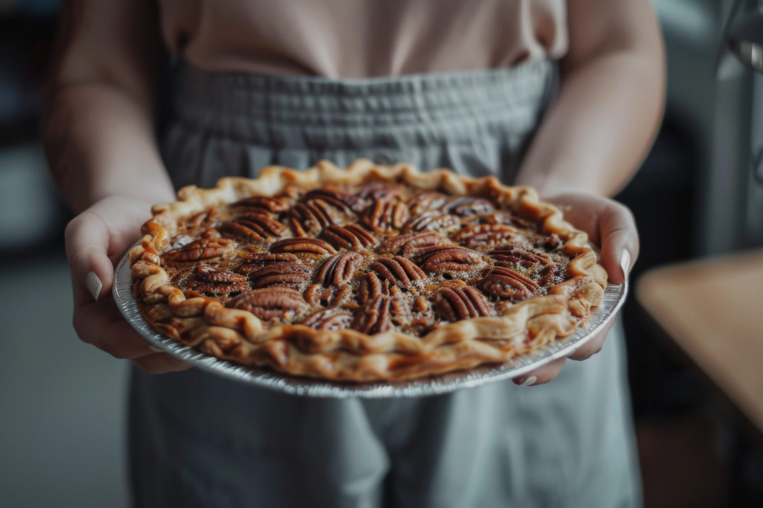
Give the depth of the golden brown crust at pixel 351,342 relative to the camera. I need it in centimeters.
I'd say 47.5 centimeters.
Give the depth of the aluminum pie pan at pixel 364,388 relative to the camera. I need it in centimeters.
I'd say 46.5 centimeters.
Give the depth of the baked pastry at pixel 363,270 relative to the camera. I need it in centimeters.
I'd say 54.6 centimeters.
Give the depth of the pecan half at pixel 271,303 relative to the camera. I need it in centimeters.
I'd say 51.1 centimeters.
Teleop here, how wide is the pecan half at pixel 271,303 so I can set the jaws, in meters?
0.016 meters
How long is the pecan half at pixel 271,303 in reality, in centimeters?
Probably 3.9 centimeters.
